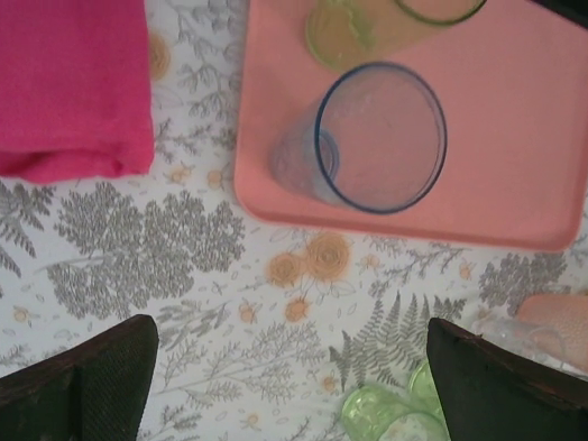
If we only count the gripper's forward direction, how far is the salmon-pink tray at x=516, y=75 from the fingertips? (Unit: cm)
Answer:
Approximately 34.7 cm.
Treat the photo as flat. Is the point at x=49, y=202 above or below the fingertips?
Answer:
The point at x=49, y=202 appears above the fingertips in the photo.
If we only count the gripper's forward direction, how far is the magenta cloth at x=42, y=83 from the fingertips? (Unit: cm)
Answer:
Approximately 18.2 cm.
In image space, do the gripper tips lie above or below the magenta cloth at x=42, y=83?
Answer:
In the image, the gripper tips are below the magenta cloth at x=42, y=83.
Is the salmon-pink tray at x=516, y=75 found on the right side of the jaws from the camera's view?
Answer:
Yes.
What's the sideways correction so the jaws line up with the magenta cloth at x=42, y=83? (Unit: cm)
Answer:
Just about 15.7 cm to the left.
